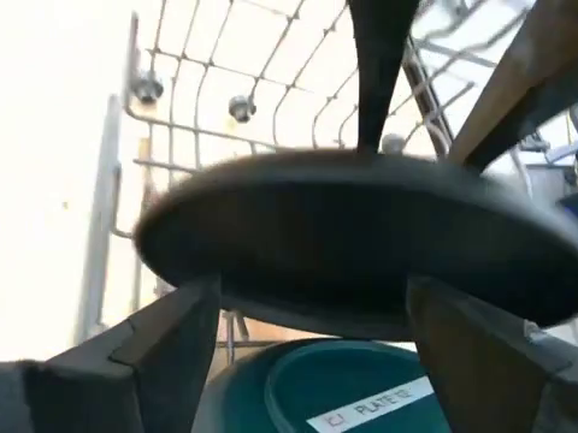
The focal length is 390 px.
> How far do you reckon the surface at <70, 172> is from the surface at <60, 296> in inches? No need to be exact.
approximately 3 inches
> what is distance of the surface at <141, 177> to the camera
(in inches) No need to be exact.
approximately 11 inches
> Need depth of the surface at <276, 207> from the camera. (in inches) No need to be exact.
approximately 5 inches
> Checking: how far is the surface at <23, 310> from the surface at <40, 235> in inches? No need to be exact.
approximately 2 inches
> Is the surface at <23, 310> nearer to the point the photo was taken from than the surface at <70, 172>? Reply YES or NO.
YES
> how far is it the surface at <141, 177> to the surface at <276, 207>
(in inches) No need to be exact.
approximately 7 inches
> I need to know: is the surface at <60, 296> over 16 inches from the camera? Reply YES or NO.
NO
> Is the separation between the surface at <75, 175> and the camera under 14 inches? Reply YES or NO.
YES
